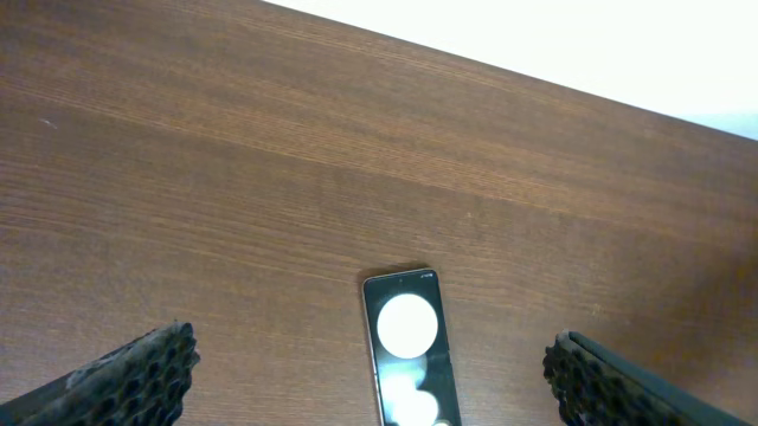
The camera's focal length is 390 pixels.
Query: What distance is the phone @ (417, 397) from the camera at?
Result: Somewhere near 34.2 cm.
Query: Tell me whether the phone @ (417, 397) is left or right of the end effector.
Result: Right, no doubt.
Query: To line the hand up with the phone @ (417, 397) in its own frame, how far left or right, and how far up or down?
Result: Move 3.4 cm right and 22.5 cm down.
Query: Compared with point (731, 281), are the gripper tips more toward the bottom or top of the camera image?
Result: The gripper tips are closer to the bottom edge than point (731, 281).
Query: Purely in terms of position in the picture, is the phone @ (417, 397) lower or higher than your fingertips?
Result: The phone @ (417, 397) is lower in the picture.
